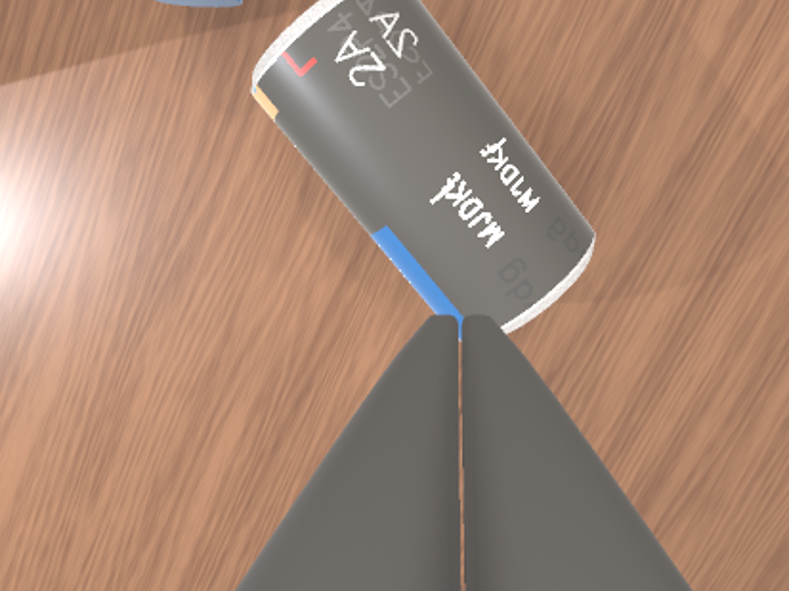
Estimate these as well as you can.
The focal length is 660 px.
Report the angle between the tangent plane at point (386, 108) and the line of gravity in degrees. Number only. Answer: 84
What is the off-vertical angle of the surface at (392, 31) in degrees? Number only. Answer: 54
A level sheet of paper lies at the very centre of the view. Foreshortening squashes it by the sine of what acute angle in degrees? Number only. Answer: 73
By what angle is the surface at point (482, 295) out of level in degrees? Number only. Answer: 19
